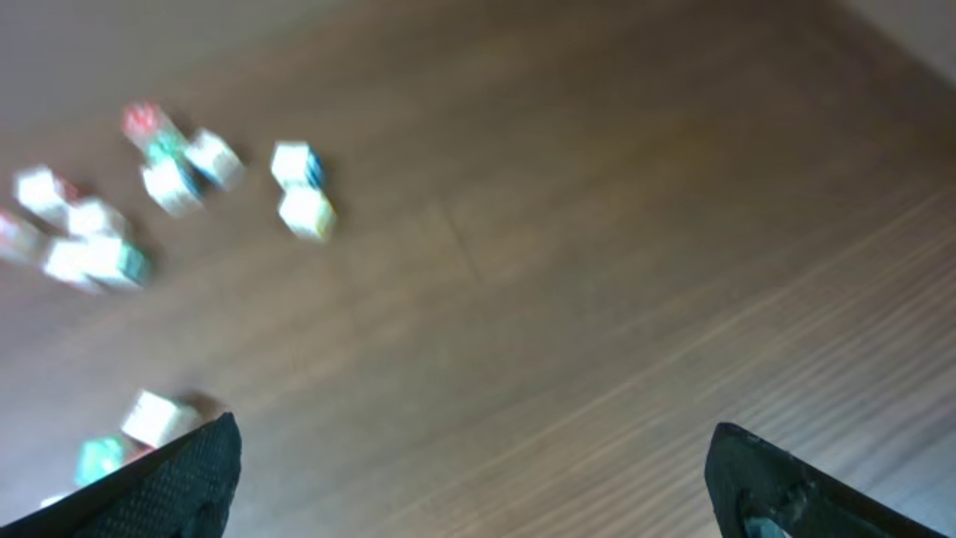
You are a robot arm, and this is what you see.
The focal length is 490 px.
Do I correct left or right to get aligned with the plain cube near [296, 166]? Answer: left
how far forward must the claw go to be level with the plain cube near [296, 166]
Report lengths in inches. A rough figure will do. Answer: approximately 14 in
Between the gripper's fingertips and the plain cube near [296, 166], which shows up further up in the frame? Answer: the plain cube near [296, 166]
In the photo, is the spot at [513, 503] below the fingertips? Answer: yes
